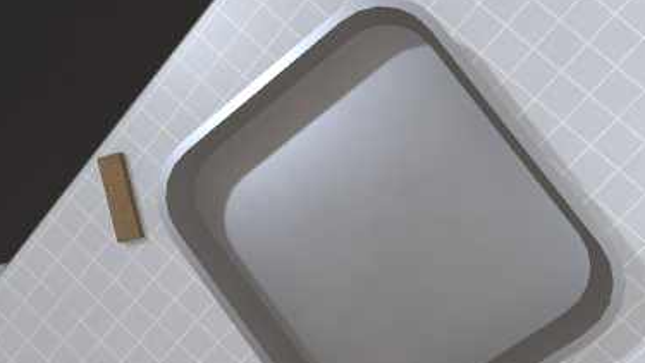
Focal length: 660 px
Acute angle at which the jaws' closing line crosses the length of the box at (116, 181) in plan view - 75 degrees
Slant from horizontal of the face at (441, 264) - 0 degrees
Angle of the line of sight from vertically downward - 9 degrees
